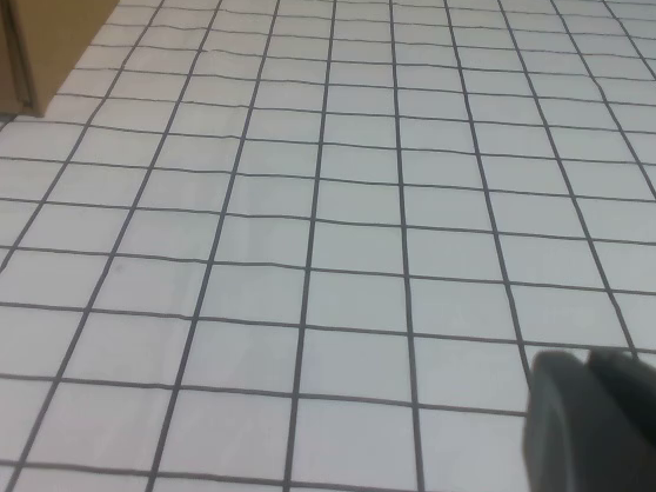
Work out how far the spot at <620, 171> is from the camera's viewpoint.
approx. 425mm
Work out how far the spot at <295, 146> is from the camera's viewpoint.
approx. 428mm
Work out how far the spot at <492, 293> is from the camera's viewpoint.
approx. 335mm
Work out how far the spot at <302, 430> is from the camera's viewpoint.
approx. 268mm
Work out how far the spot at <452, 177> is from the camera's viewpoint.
approx. 411mm
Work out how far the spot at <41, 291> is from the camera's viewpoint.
approx. 321mm
